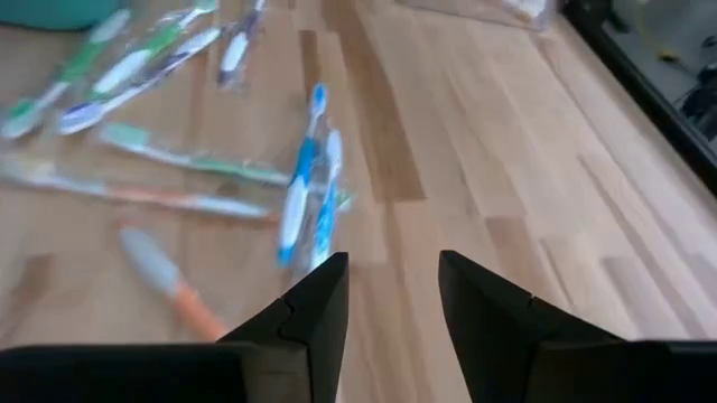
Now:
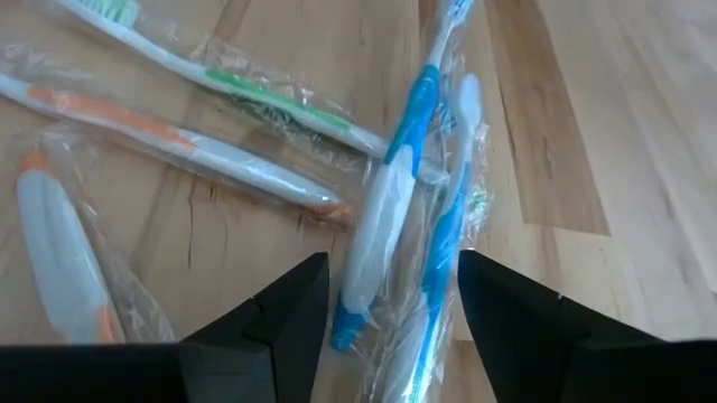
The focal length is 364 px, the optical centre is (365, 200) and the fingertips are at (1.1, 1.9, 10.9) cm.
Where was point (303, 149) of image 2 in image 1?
[249, 190]
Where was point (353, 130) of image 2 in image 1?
[273, 174]
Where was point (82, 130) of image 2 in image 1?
[136, 204]
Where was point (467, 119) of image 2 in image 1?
[332, 156]
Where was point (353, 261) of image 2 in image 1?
[281, 233]
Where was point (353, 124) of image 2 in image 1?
[273, 171]
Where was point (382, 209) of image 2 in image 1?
[292, 208]
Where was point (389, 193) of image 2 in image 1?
[295, 200]
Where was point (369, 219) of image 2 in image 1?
[286, 214]
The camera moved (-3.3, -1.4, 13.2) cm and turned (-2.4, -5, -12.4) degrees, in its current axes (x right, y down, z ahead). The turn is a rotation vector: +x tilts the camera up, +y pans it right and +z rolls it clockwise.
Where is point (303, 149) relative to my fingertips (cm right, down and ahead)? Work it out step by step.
In image 1: (249, 190)
Lens distortion: small, but there's too little parallax to triangulate reliably
Estimated depth ≈ 14.0 cm
Right of the camera = (x - centre x) × depth / focal length = (303 - 365) × 14.0 / 364 = -2.4 cm
Down from the camera = (y - centre y) × depth / focal length = (149 - 200) × 14.0 / 364 = -2.0 cm
From the fingertips = (right, down, depth) - fingertips = (-2.4, -2.0, 14.0) - (1.1, 1.9, 10.9) = (-3.5, -3.9, 3.1) cm
Would the fingertips close on that exact spot? no
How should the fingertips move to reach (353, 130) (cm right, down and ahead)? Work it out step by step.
In image 1: (273, 174)
Lens distortion: small
With the camera's turn undone = (273, 174) rotated by (2.4, 5, 12.4) degrees = (315, 144)
Parallax in x = 315 - 353 = -38 px
Pixels from centre = 315 - 365 = -50 px
Depth = (focal length × move right - pixels from centre × move ahead) / parallax = (364 × (-3.3) - (-50) × 13.2) / (-38) = (-1201.2 - (-660)) / (-38) = -541.2 / (-38) = 14.2 cm
Right of the camera = (x - centre x) × depth / focal length = (353 - 365) × 14.2 / 364 = -0.5 cm
Down from the camera = (y - centre y) × depth / focal length = (130 - 200) × 14.2 / 364 = -2.7 cm
From the fingertips = (right, down, depth) - fingertips = (-0.5, -2.7, 14.2) - (1.1, 1.9, 10.9) = (-1.6, -4.6, 3.3) cm
Would the fingertips close on that exact spot? no
